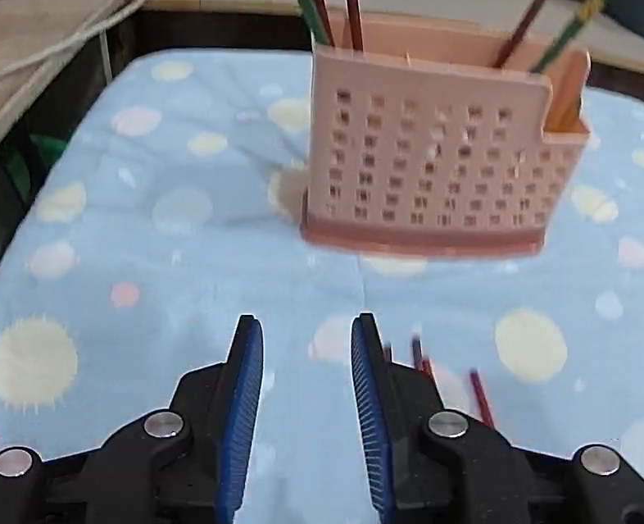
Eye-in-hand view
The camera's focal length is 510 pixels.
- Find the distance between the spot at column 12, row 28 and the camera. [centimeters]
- approximately 43.3 centimeters
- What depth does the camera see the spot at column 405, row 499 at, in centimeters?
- approximately 7.0 centimeters
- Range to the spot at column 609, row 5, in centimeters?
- approximately 67.8 centimeters
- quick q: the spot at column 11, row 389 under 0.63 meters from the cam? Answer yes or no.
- yes
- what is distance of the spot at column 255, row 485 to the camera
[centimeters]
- approximately 24.6 centimeters
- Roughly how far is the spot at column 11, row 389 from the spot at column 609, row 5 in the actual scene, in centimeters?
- approximately 95.1 centimeters
